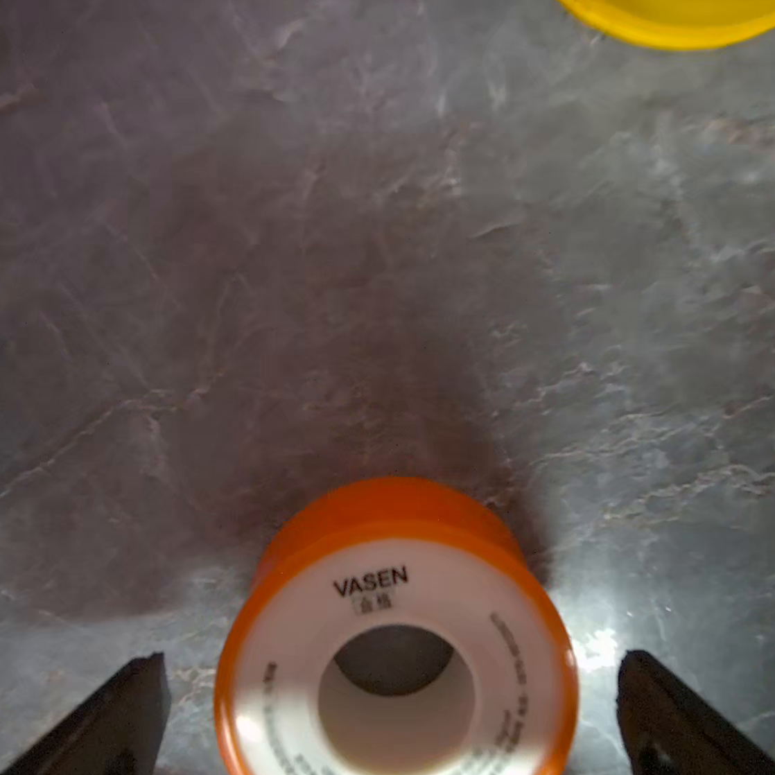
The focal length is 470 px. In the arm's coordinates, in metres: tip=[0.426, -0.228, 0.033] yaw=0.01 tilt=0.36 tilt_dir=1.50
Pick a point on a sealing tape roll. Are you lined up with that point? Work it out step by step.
Sealing tape roll: at (446, 758)
Going straight down, the gripper lands at: (386, 624)
Error right in the image ≈ 0.012 m
Error up in the image ≈ -0.016 m
Image right, in the arm's axes = (cos(yaw), sin(yaw)) = (cos(0.01), sin(0.01)) = (1.000, 0.010)
Image up, in the arm's axes = (-sin(yaw), cos(yaw)) = (-0.010, 1.000)
Move = error right · image right + error up · image up = 0.012 · (1.000, 0.010) + (-0.016) · (-0.010, 1.000) = (0.012, -0.016) m
New position = tip + move = (0.426, -0.228) + (0.012, -0.016) = (0.438, -0.244) m
Length of the move = √(0.012² + (-0.016)²) = 0.02000 m
Lined up (within 0.02 m)? 0.02000 ≥ 0.02, so no
